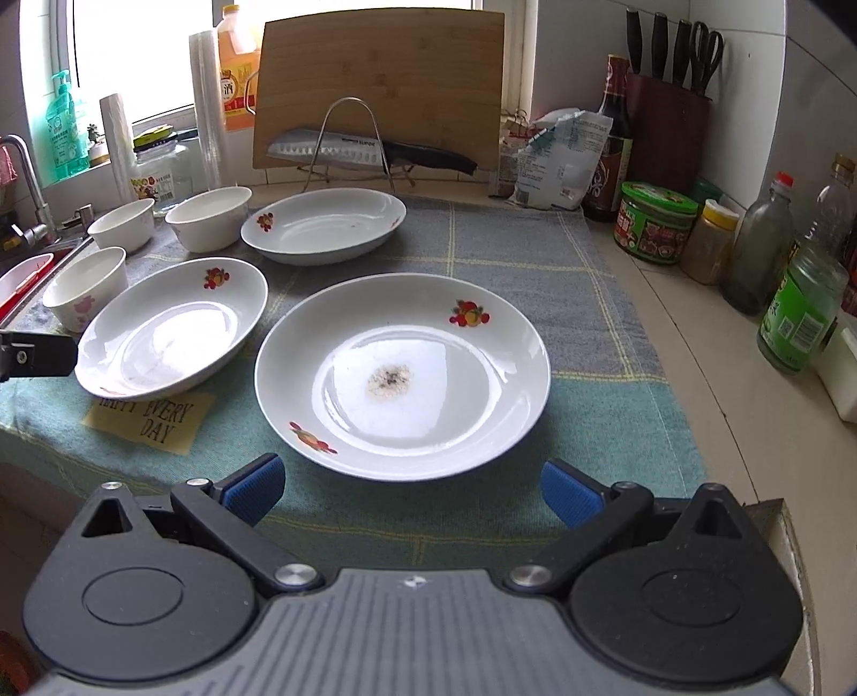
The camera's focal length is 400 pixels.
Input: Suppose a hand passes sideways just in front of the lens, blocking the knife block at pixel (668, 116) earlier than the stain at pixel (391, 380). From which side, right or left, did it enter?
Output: right
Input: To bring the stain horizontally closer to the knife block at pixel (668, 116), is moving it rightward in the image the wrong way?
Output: no
